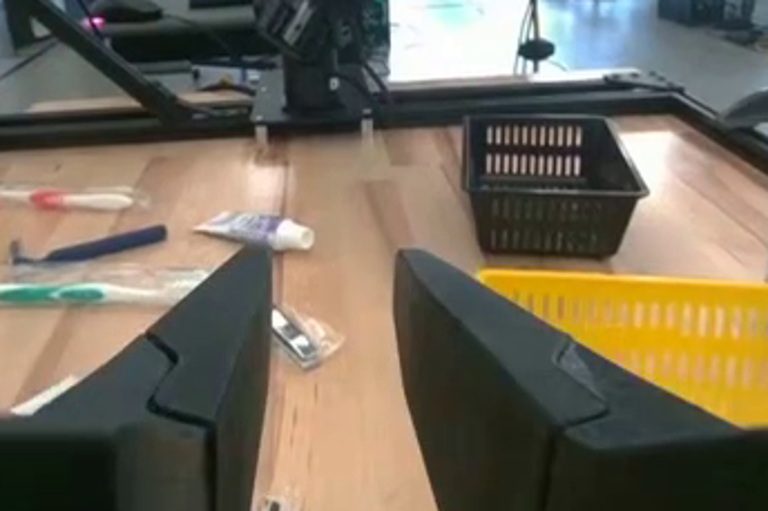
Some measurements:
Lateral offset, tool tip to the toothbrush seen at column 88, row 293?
Left by 134 mm.
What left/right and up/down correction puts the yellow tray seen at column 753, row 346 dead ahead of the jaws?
Right by 211 mm, down by 149 mm.
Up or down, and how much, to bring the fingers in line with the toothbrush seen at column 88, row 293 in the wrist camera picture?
Down by 195 mm.
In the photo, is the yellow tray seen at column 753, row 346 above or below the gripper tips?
Below.
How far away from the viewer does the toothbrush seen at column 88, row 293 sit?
Approx. 466 mm.
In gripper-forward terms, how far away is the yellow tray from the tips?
Approx. 186 mm.
